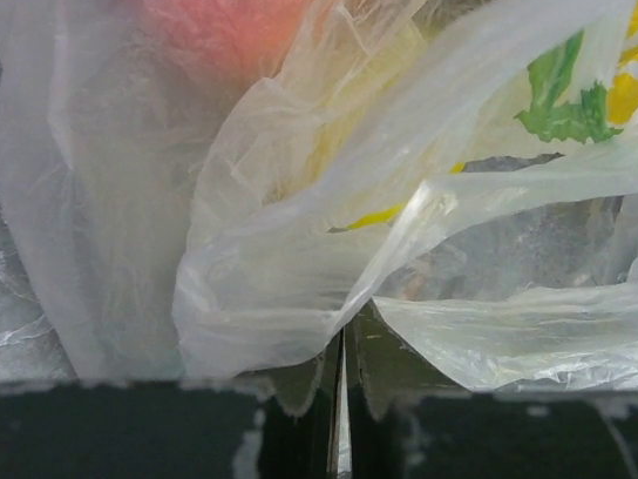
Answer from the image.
the surface at column 154, row 163 depth (inches) = 6
nearer to lens (the surface at column 496, row 244 / the surface at column 511, row 98) = surface at column 511, row 98
the surface at column 581, row 264 observed depth (inches) = 10
viewer distance to the surface at column 163, row 173 (inches) = 6
camera depth of the surface at column 142, row 244 (inches) = 6
the surface at column 497, row 363 camera depth (inches) = 7
